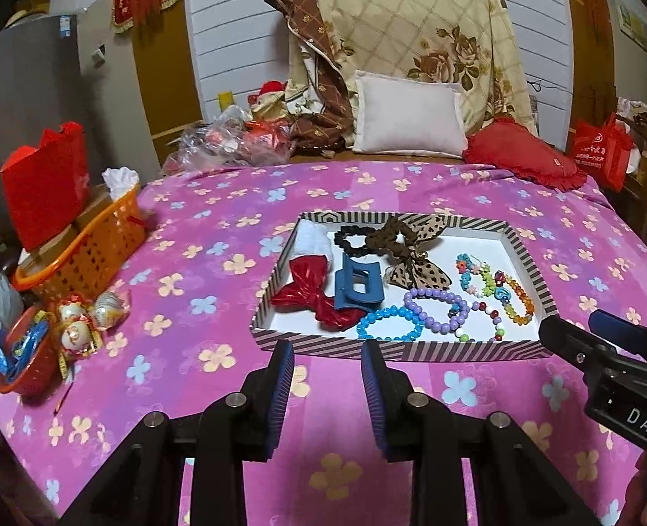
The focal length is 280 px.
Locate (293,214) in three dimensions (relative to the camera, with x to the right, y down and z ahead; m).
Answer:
(-0.054, -0.088, 0.498)

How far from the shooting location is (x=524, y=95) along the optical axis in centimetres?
69.5

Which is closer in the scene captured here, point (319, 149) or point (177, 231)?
point (177, 231)

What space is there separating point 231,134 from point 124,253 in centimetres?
61.4

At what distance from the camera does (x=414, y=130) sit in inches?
32.10

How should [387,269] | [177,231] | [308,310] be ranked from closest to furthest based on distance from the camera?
[308,310] < [387,269] < [177,231]

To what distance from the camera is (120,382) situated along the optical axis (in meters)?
0.24

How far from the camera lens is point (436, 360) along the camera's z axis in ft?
0.78

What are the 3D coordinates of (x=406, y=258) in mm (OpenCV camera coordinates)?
(105, -6, 339)

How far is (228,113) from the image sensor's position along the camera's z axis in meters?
0.89

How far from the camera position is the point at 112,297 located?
31.5cm

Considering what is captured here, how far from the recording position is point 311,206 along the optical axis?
1.694ft

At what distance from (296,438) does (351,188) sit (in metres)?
0.48

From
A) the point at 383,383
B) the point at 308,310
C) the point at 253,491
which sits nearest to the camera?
the point at 383,383

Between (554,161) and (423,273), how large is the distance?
26.38 inches

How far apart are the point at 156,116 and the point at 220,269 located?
1215 mm

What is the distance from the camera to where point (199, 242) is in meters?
0.46

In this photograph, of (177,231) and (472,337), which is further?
(177,231)

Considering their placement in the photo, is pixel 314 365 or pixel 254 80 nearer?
pixel 314 365

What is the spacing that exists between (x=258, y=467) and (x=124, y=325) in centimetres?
28.3

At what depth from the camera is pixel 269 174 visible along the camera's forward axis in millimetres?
693

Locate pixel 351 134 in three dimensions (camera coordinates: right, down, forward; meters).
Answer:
(0.096, -0.446, 0.883)

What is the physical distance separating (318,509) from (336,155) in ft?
2.99
